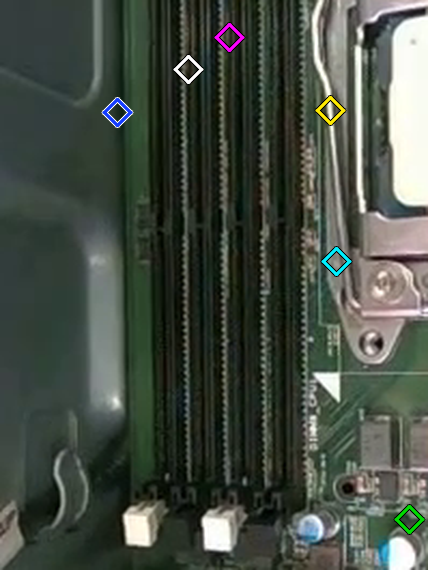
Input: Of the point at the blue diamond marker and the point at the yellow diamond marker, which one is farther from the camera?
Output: point at the blue diamond marker
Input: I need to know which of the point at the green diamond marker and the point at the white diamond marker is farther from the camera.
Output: point at the white diamond marker
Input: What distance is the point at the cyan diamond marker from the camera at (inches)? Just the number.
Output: 7.4
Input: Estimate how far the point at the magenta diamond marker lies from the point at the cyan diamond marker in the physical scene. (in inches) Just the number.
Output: 2.3
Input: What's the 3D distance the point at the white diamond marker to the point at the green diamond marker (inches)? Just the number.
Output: 4.5
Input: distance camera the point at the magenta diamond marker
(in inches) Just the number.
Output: 8.0
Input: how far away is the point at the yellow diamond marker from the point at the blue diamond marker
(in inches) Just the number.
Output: 2.2
